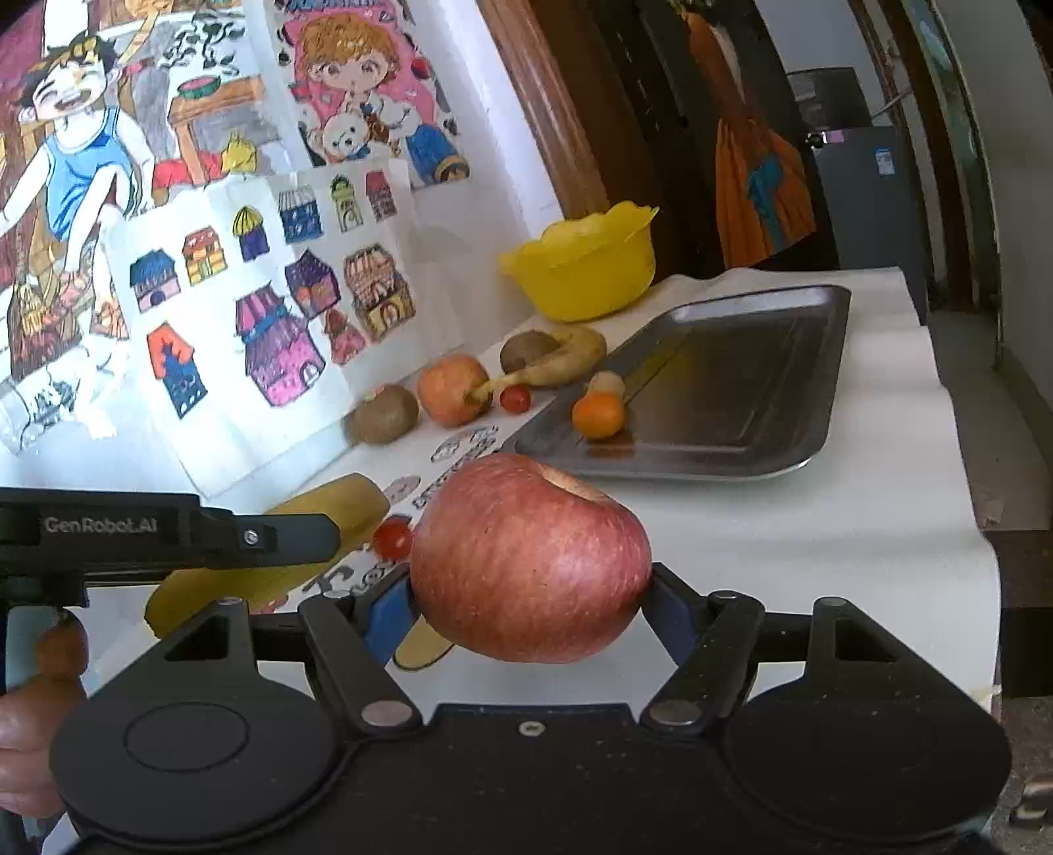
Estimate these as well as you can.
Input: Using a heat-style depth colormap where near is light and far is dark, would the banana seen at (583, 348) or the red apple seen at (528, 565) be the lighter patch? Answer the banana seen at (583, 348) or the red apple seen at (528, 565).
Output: the red apple
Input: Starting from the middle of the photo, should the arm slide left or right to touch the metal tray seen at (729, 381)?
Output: right
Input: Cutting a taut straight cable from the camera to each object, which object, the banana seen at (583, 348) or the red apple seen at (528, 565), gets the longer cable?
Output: the banana
